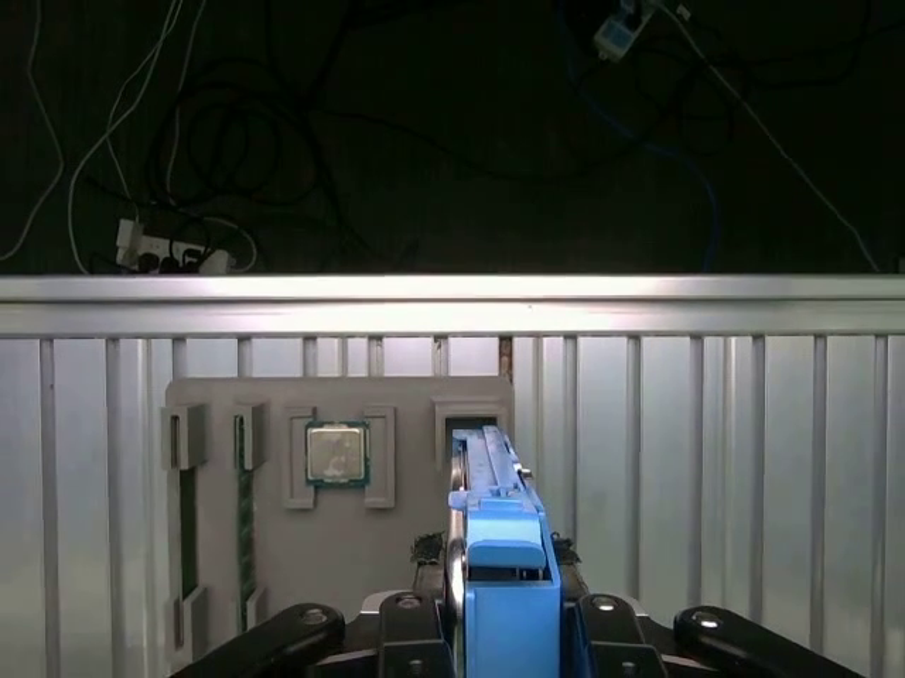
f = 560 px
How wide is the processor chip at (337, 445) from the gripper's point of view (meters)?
Maybe 0.03 m.
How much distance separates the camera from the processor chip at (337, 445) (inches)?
I'd say 13 in.
